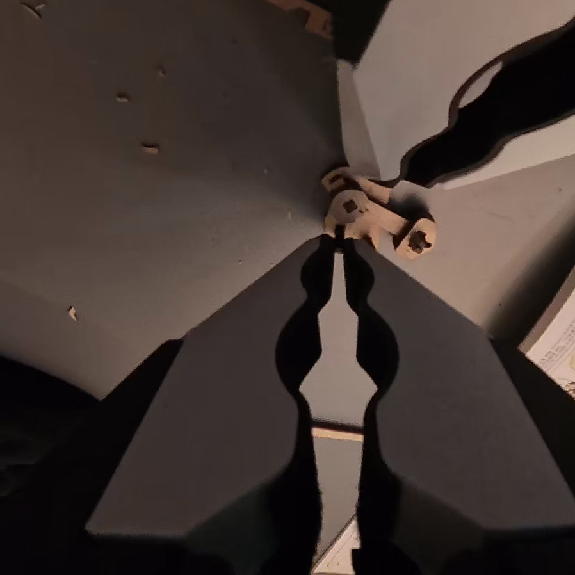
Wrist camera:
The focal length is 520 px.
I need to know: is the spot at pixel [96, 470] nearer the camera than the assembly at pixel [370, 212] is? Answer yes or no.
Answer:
Yes.
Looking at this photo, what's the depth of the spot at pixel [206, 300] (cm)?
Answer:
About 17.5 centimetres from the camera.
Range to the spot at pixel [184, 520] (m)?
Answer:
The depth is 0.067 metres.
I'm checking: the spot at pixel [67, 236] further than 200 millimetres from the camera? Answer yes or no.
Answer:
No.
